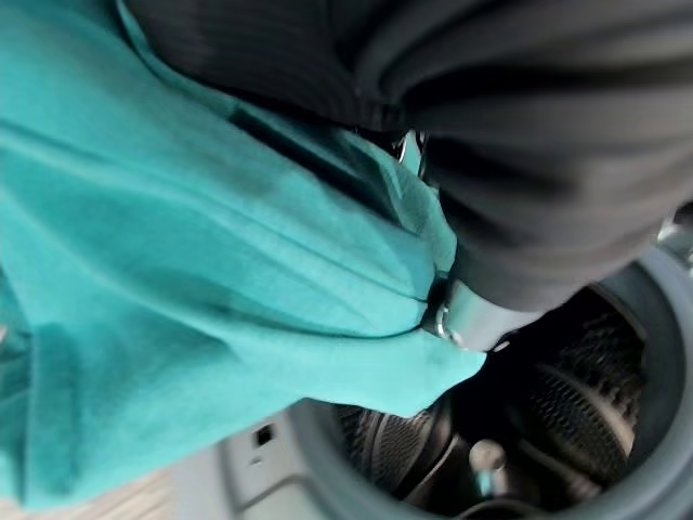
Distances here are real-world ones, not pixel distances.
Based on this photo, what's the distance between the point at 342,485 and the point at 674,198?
9.1 in.
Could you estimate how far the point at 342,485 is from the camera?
8.8 in.
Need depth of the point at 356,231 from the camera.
3.2 in.
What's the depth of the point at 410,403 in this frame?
4.5 in.
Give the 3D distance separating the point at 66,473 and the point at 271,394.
1.8 in.
